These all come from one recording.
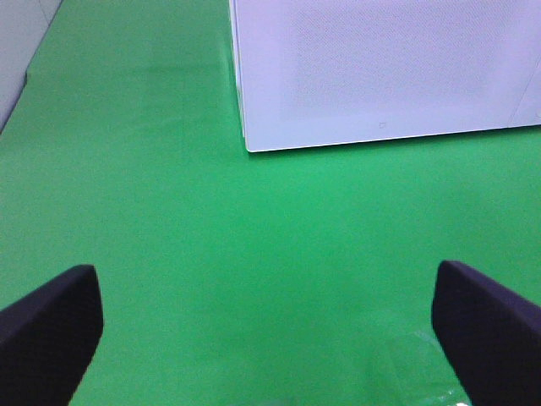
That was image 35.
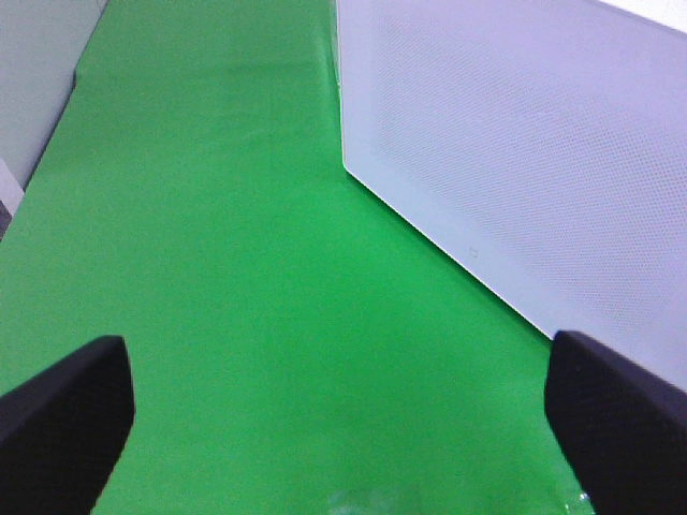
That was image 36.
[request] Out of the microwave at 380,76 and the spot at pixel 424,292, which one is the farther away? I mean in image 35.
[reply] microwave at 380,76
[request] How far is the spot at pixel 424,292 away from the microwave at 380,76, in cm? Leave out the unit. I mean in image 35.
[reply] 24.4
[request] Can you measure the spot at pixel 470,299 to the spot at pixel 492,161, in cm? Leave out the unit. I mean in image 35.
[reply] 50.0
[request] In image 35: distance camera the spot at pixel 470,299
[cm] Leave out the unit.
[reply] 10.3
